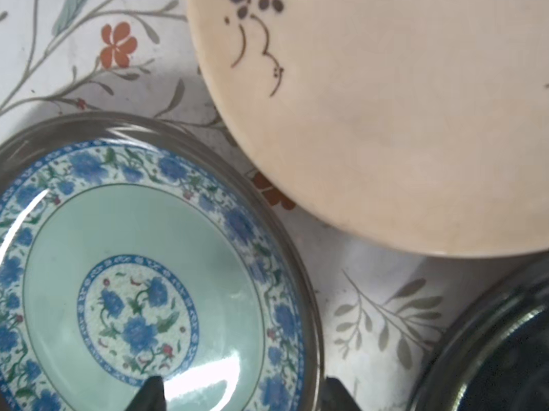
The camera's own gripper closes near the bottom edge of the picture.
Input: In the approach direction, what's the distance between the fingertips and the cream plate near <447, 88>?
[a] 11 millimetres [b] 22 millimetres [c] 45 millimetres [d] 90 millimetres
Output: c
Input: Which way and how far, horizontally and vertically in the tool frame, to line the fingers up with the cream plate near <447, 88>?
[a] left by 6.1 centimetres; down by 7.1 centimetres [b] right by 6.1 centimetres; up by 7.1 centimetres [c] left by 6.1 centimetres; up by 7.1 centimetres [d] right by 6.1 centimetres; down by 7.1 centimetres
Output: b
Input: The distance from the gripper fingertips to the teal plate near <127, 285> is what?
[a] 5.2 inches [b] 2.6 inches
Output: b
